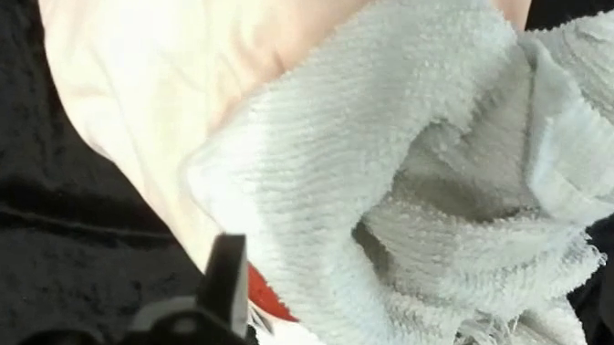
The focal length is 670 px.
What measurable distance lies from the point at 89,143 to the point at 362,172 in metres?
0.225

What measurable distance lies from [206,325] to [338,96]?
133mm

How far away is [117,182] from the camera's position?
41.2 centimetres

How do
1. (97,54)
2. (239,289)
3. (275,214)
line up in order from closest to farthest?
1. (239,289)
2. (275,214)
3. (97,54)

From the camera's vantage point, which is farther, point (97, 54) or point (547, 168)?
point (97, 54)

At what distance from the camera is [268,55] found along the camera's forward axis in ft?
1.027

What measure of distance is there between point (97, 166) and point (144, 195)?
0.042m

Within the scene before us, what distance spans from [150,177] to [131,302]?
105mm

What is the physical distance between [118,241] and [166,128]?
11.1 cm

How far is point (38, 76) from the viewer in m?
0.400

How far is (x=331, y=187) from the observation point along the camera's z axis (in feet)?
0.748

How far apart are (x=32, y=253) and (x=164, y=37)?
184mm

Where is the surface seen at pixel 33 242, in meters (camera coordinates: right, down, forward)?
(-0.172, 0.044, 0.420)

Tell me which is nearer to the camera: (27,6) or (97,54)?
(97,54)

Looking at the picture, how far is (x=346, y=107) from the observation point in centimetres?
23.3

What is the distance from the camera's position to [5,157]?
0.409m

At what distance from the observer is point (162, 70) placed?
330 millimetres

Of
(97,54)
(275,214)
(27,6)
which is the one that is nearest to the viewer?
(275,214)

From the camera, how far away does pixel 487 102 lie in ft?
0.766

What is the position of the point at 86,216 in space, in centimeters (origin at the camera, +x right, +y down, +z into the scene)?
(-13.8, 2.8, 41.6)

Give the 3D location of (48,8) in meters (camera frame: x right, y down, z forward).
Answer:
(-0.146, -0.093, 0.377)

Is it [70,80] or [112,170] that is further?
[112,170]

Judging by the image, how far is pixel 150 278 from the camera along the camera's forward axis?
1.391ft
